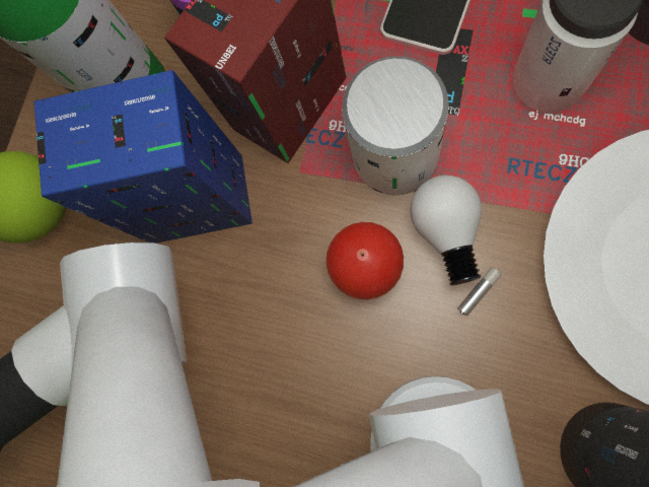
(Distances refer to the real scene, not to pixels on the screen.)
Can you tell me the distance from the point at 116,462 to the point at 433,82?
1.004 feet

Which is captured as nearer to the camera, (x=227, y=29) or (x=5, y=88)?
(x=227, y=29)

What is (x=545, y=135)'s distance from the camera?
493 millimetres

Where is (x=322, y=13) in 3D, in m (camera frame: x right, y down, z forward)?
(-0.001, -0.162, 0.409)

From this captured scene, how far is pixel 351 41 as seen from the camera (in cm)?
53.1

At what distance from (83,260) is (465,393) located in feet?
0.858

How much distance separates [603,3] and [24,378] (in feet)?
1.476

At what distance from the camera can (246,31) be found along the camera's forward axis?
0.366 m

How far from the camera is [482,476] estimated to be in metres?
0.291

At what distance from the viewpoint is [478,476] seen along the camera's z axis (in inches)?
11.38

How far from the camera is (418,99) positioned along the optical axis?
397 mm

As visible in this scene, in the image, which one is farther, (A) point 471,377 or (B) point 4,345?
(B) point 4,345

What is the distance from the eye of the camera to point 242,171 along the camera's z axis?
51.4 cm

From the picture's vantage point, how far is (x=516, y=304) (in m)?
0.471

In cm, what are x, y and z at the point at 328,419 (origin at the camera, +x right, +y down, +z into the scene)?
(0.3, 14.3, 47.3)

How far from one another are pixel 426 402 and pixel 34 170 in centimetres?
36.5

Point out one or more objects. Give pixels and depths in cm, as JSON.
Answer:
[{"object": "bulb", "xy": [449, 223], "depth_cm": 43.8}, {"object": "battery", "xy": [479, 291], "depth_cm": 46.6}, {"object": "can", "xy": [395, 123], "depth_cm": 39.6}, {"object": "box", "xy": [141, 159], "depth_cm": 35.6}]
